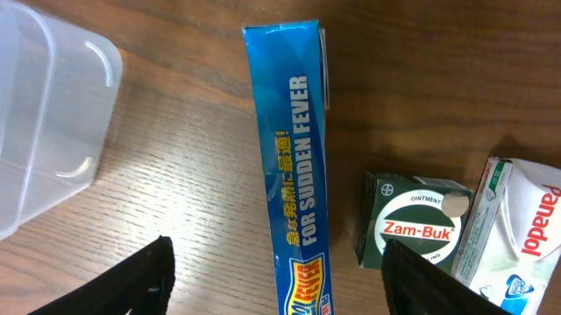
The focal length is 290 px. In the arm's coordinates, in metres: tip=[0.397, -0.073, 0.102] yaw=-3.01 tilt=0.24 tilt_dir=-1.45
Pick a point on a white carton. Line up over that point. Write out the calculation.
White carton: pixel (505, 262)
Spot straight below the gripper: (277, 246)
Offset right in the image ~ 0.147 m
Offset up in the image ~ -0.048 m
Image right, in the arm's axes = (cos(yaw), sin(yaw)) = (cos(-3.01), sin(-3.01)) = (-0.991, -0.131)
Image up, in the arm's axes = (-sin(yaw), cos(yaw)) = (0.131, -0.991)
Move = offset right * image right + offset up * image up = 0.147 * (-0.991, -0.131) + (-0.048) * (0.131, -0.991) = (-0.152, 0.028) m
Goal = tip + move = (0.397, -0.073) + (-0.152, 0.028) = (0.245, -0.045) m
Length of the move = sqrt((-0.152)**2 + 0.028**2) = 0.155 m
Lined up to begin with (within 0.02 m)? 0.155 >= 0.02, so no
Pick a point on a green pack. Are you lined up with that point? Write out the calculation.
Green pack: pixel (415, 206)
Spot straight below the gripper: (277, 246)
Offset right in the image ~ 0.089 m
Offset up in the image ~ -0.013 m (measured in the arm's xy plane; from this camera angle, the point appears above the landing spot)
Image right, in the arm's axes = (cos(yaw), sin(yaw)) = (cos(-3.01), sin(-3.01)) = (-0.991, -0.131)
Image up, in the arm's axes = (-sin(yaw), cos(yaw)) = (0.131, -0.991)
Move = offset right * image right + offset up * image up = 0.089 * (-0.991, -0.131) + (-0.013) * (0.131, -0.991) = (-0.090, 0.001) m
Goal = tip + move = (0.397, -0.073) + (-0.090, 0.001) = (0.307, -0.072) m
Length of the move = sqrt((-0.090)**2 + 0.001**2) = 0.090 m
Lined up (within 0.02 m)? 0.090 >= 0.02, so no
